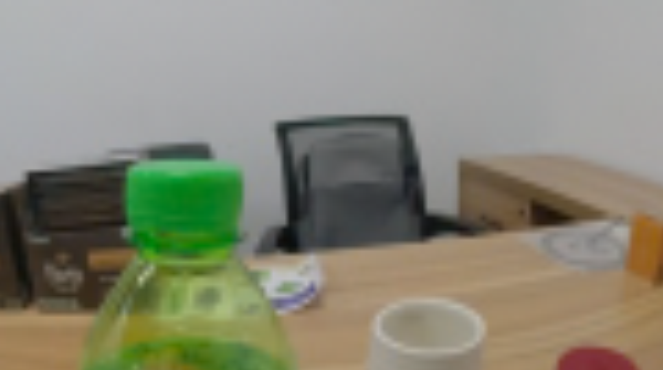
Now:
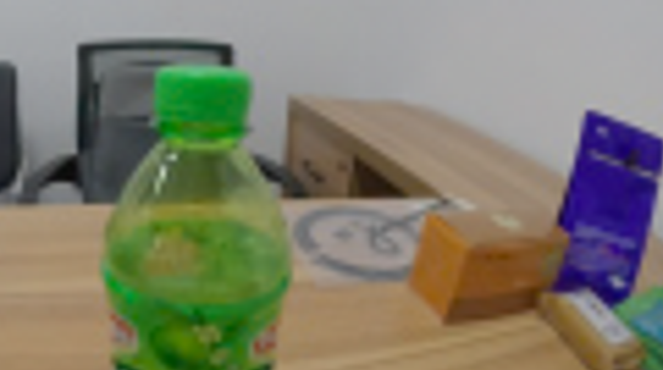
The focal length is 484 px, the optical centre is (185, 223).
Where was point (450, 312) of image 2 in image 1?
[657, 274]
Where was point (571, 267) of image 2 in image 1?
out of view
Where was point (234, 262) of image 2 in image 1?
moved
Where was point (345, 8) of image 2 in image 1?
[483, 72]
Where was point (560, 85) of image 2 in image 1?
out of view
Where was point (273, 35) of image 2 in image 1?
[428, 105]
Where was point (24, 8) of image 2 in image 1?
[206, 93]
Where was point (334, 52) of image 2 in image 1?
[479, 115]
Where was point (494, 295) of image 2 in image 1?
out of view
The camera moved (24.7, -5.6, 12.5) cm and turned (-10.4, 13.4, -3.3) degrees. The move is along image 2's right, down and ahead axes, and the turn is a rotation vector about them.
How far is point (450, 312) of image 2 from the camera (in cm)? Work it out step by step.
In image 1: (657, 274)
Lens distortion: too large to triangulate
Estimated depth ≈ 35.1 cm
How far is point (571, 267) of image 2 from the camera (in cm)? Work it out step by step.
In image 1: out of view, so can't triangulate
Estimated depth ≈ 37.1 cm
